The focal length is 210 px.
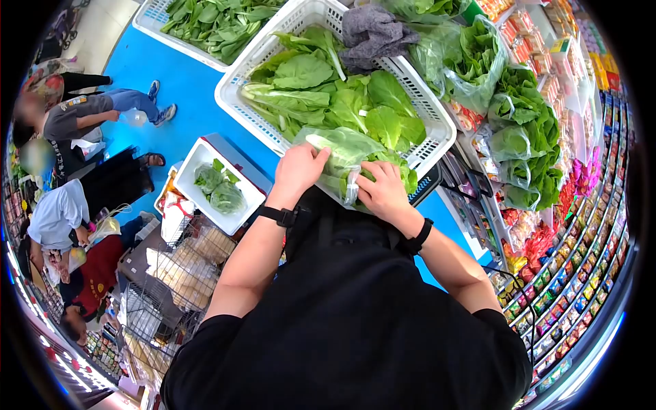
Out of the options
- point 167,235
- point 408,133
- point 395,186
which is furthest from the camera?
point 167,235

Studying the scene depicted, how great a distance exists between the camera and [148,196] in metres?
1.49

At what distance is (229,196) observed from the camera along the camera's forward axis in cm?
131.9

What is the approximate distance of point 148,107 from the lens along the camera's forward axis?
1033 millimetres

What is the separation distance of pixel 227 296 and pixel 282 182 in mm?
245

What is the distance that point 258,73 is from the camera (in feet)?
1.87

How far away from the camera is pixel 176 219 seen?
3.923 ft

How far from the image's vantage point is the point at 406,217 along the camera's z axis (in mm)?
438

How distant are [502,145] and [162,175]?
2223mm

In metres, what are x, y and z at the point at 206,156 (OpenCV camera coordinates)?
(-0.770, -0.265, 1.224)

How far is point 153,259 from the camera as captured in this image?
2.675ft

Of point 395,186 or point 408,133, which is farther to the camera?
point 408,133

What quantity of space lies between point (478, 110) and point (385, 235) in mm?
505

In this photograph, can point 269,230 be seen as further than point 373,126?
No

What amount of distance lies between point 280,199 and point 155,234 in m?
1.62

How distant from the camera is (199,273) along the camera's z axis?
3.024ft

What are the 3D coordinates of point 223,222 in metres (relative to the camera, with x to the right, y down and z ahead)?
(-0.657, 0.173, 1.275)

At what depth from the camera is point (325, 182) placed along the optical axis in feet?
1.66

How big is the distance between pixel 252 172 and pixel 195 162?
0.44 meters

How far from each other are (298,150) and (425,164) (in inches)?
15.43

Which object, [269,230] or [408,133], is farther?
[408,133]

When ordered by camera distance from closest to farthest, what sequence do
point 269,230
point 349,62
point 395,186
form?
point 269,230
point 395,186
point 349,62

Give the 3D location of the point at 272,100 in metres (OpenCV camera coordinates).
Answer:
(-0.153, -0.292, 0.577)
